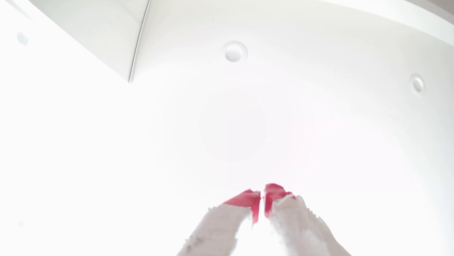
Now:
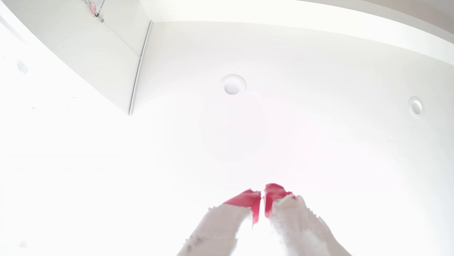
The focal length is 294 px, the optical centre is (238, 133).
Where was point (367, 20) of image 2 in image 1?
out of view
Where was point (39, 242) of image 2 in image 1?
[36, 215]
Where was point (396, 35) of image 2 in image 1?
[399, 13]
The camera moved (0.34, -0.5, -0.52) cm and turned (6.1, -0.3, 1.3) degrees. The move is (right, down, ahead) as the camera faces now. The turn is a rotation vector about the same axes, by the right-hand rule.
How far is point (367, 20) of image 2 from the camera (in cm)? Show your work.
In image 1: out of view, so can't triangulate
Depth by eye ≈ 79.1 cm
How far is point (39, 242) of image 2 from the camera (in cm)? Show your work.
In image 1: (36, 215)
Lens distortion: too large to triangulate
Depth by eye ≈ 84.6 cm
